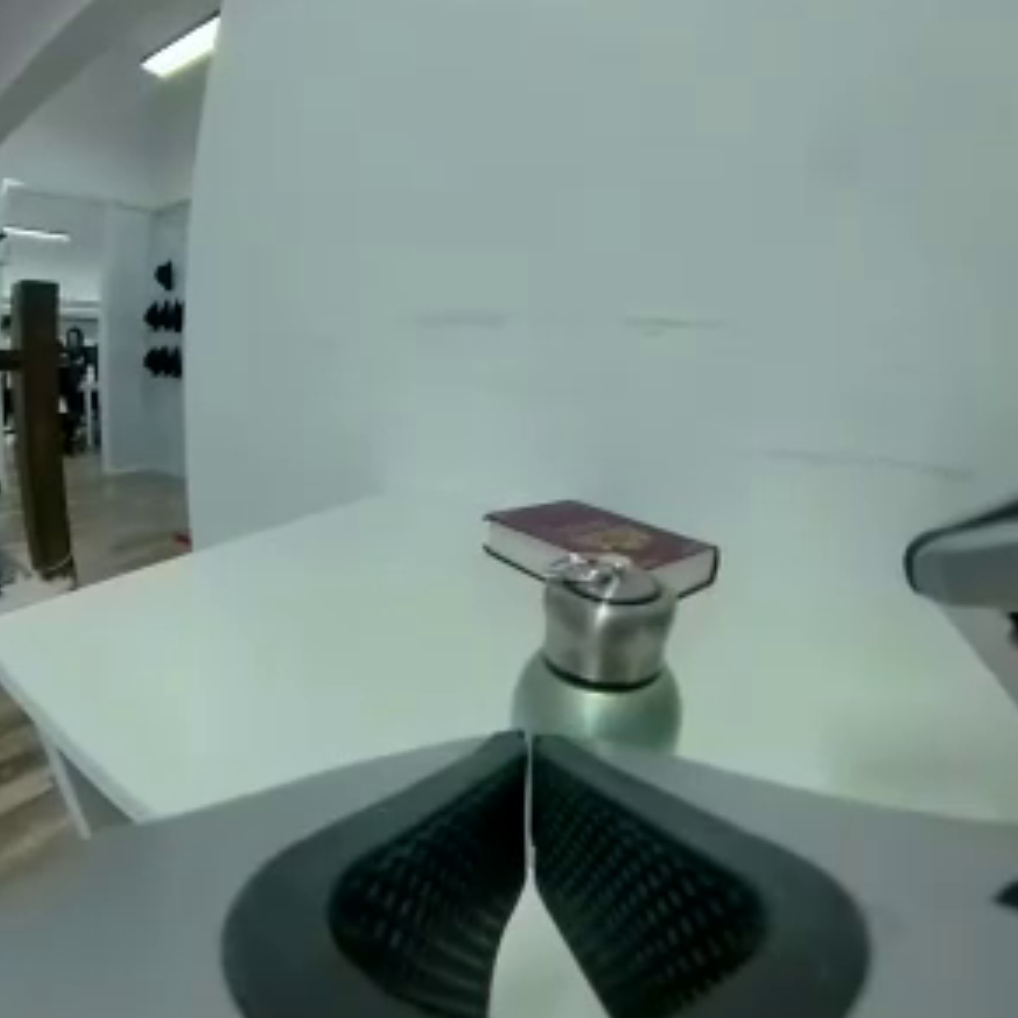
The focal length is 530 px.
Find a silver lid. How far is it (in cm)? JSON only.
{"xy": [610, 617], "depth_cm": 18.9}
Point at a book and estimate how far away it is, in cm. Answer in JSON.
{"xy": [533, 540], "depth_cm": 55.6}
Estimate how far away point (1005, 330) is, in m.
0.51
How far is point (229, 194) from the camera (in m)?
0.93
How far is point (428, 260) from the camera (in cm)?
78.5
